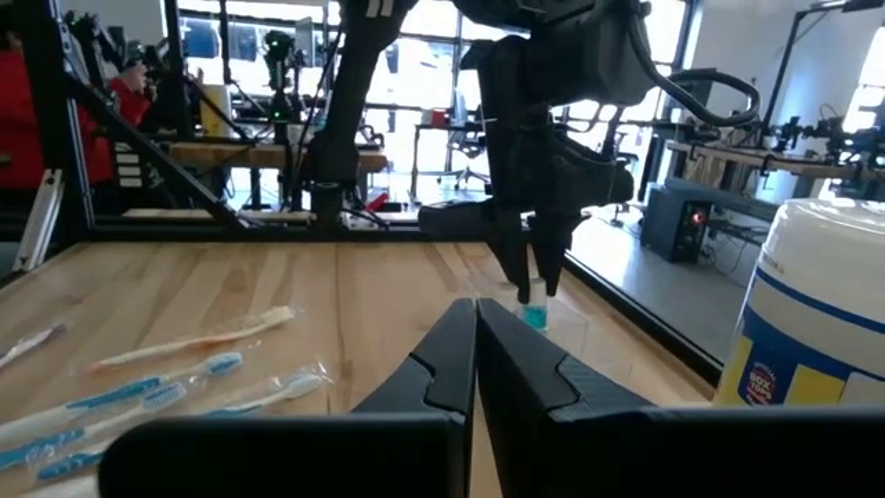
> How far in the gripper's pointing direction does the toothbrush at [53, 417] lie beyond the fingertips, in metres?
roughly 0.156 metres
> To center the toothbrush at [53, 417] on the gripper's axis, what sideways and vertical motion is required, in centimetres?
left by 28.6 centimetres / down by 17.0 centimetres
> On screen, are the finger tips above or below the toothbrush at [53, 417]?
above
